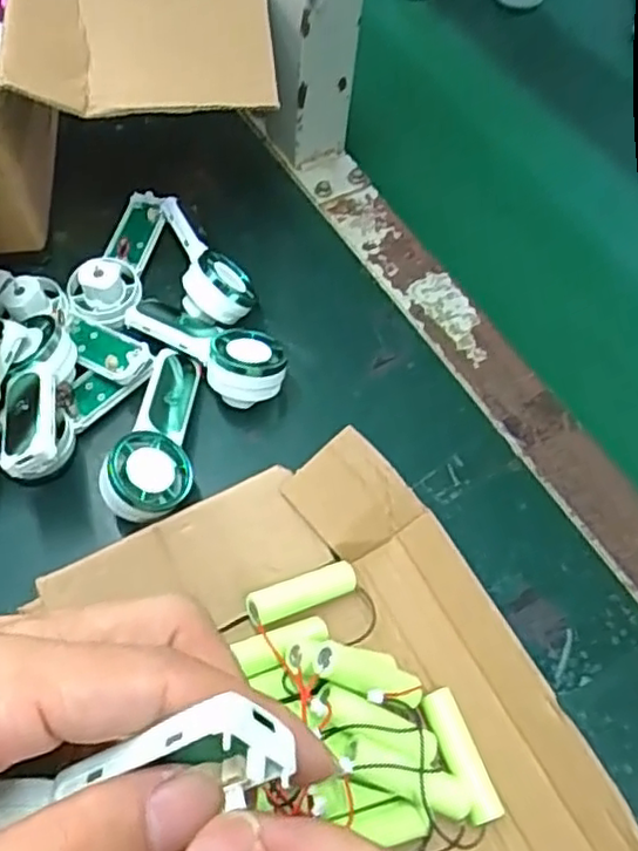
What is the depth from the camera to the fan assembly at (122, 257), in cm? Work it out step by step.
Edge pixels: (161, 198), (75, 315)
Physical size across the view ≈ 8.3 cm
Size in the image = √((161 - 75)² + (315 - 198)²) = 145 px
Focal length ≈ 750 px
Depth = focal length · physical size / size in the image = 750 · 8.3 / 145 = 42.9 cm
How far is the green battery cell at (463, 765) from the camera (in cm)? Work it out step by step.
Edge pixels: (432, 691), (492, 822)
Physical size across the view ≈ 5.7 cm
Size in the image = √((492 - 432)² + (822 - 691)²) = 144 px
Depth = focal length · physical size / size in the image = 750 · 5.7 / 144 = 29.7 cm
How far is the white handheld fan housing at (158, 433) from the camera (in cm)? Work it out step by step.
Edge pixels: (199, 365), (121, 520)
Physical size across the view ≈ 8.5 cm
Size in the image = √((199 - 121)² + (520 - 365)²) = 174 px
Depth = focal length · physical size / size in the image = 750 · 8.5 / 174 = 36.6 cm
